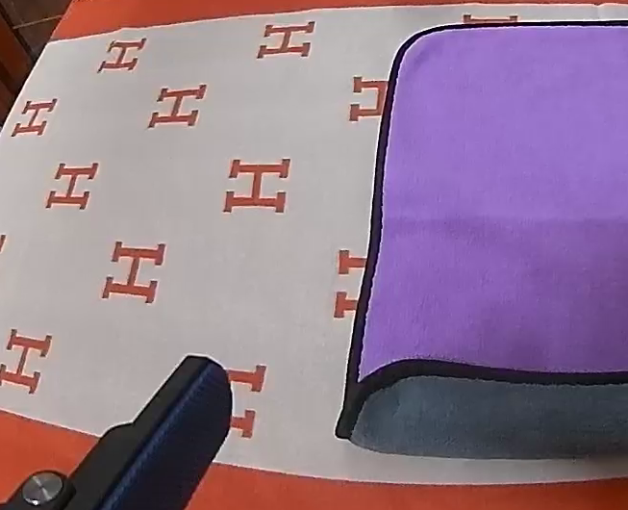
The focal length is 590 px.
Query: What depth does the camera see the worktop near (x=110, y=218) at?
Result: Approx. 0.444m.
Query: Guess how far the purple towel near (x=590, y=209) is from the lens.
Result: Approx. 0.342m.
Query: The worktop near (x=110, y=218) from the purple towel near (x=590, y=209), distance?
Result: Approx. 0.348m.
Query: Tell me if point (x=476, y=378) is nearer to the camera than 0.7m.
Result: Yes.
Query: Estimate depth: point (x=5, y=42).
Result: Approx. 1.191m.
